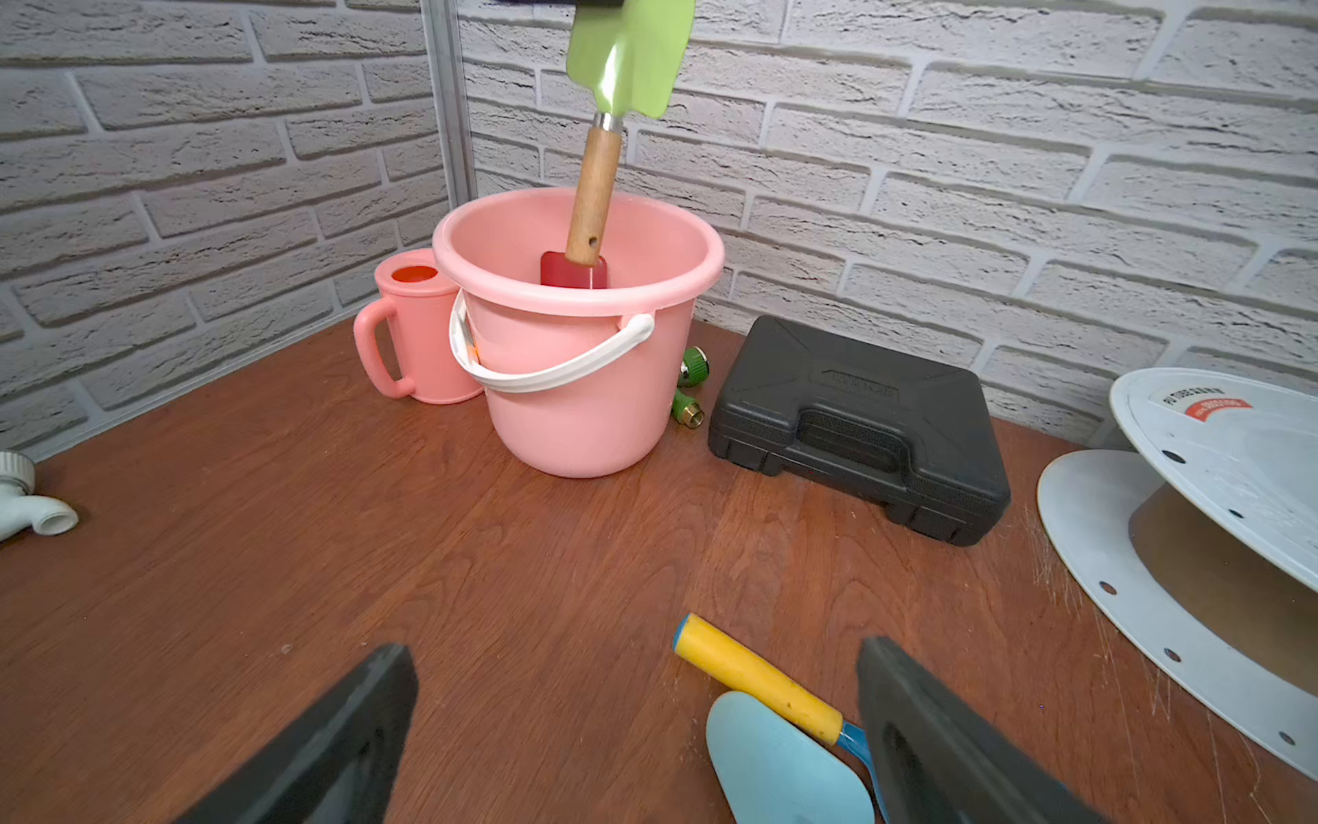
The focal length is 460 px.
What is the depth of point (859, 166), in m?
0.518
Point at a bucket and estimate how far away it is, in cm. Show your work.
Location: (574, 356)
Endpoints: (458, 284), (679, 364)
Apparent size = √((679 - 458)² + (364 - 284)²) = 235 px
Actual size ≈ 16.9 cm
Depth = focal length · actual size / apparent size = 460 · 16.9 / 235 = 33.1 cm
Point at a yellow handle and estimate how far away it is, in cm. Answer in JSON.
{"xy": [702, 642], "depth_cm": 29.2}
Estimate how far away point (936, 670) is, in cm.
31.0
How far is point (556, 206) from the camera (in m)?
0.447
